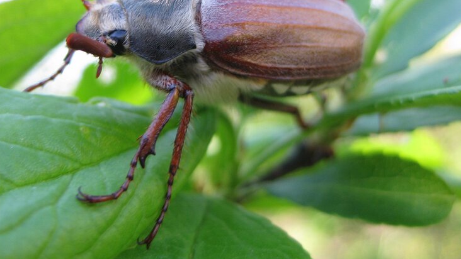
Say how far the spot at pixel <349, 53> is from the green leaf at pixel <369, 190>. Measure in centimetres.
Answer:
1.8 centimetres
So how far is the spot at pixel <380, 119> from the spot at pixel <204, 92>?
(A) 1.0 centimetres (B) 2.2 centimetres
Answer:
B
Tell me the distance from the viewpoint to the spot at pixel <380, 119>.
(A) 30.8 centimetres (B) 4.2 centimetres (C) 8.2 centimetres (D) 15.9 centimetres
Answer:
C
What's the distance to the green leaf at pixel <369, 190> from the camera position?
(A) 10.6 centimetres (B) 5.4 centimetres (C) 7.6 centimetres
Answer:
C
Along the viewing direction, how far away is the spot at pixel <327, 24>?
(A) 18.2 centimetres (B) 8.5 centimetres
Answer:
B
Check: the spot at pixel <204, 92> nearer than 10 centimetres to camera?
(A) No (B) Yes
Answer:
B
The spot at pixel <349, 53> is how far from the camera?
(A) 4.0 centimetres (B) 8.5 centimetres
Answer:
B
